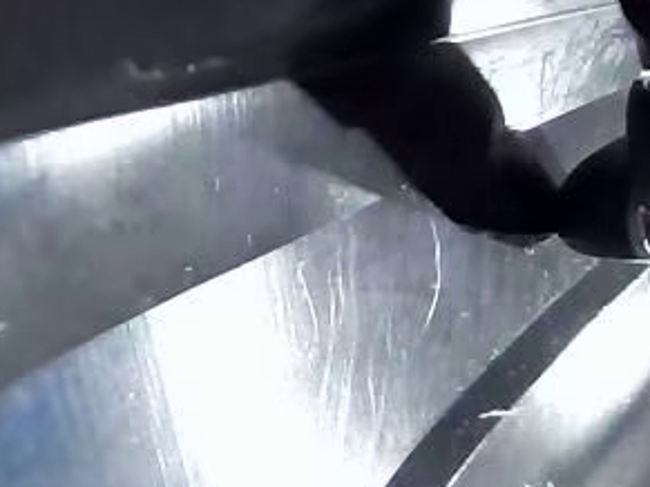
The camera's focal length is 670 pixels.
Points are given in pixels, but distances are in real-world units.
Question: Next, the distance between point x=5, y=479 and point x=329, y=61. Roughly is fine. Spell it out.
Answer: Six centimetres

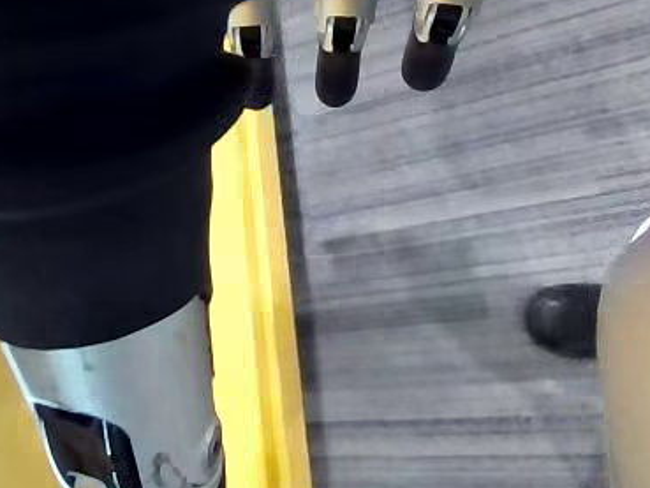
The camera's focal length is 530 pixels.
Question: Next, the distance between point x=390, y=235 and point x=150, y=390. Roughly is fine. Spell it out.
Answer: Fifty-seven centimetres

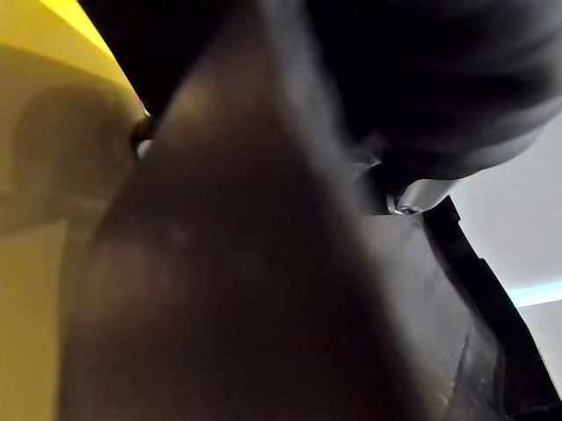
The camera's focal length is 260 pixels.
Question: Next, the distance between point x=82, y=49 and point x=432, y=262. Roughly is fine. Spell it out.
Answer: Eighteen centimetres

